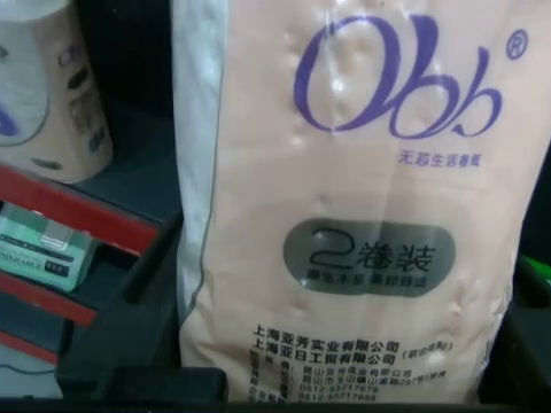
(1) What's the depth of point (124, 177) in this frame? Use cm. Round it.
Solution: 41 cm.
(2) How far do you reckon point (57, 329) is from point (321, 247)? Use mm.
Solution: 1126 mm.
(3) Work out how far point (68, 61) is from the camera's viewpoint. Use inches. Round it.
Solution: 11 in.
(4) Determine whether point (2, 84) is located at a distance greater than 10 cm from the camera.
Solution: Yes.
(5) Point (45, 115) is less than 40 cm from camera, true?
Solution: Yes.
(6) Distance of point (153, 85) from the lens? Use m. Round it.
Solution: 0.44 m.
